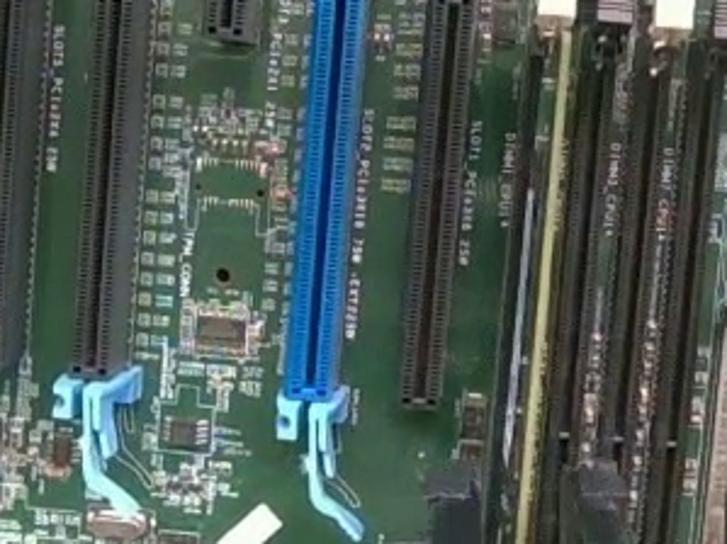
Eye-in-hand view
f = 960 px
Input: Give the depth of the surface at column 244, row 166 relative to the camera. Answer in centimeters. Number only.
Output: 18.6
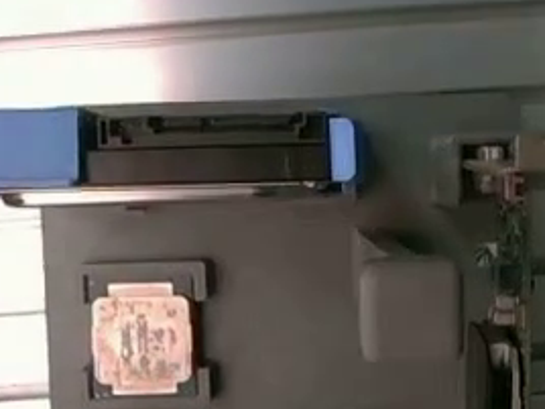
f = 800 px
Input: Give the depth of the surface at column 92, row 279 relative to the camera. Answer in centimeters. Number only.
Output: 35.8
